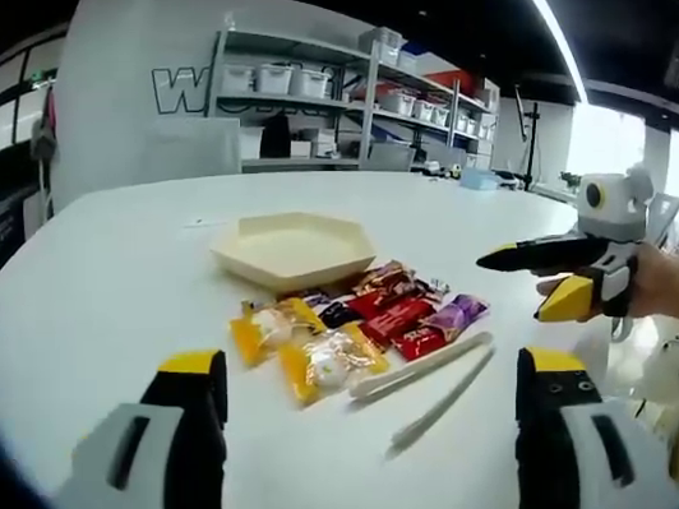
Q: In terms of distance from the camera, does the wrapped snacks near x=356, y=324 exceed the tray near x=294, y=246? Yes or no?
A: no
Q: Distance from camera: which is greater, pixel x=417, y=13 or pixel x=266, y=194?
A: pixel x=417, y=13
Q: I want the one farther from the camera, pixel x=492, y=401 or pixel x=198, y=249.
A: pixel x=198, y=249
